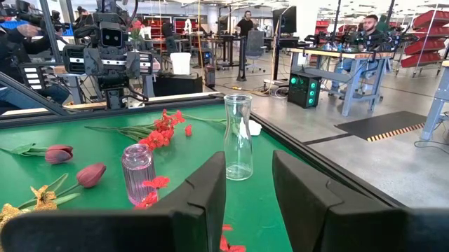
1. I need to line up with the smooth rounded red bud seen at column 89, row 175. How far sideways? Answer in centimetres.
22.5 centimetres left.
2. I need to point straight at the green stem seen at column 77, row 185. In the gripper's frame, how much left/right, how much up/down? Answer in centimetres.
25.0 centimetres left; 16.7 centimetres down.
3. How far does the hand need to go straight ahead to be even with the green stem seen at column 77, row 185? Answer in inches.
Approximately 8.4 inches.
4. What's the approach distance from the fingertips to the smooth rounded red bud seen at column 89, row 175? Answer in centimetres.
Approximately 21.4 centimetres.
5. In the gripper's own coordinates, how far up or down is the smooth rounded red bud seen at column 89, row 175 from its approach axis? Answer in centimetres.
14.8 centimetres down.
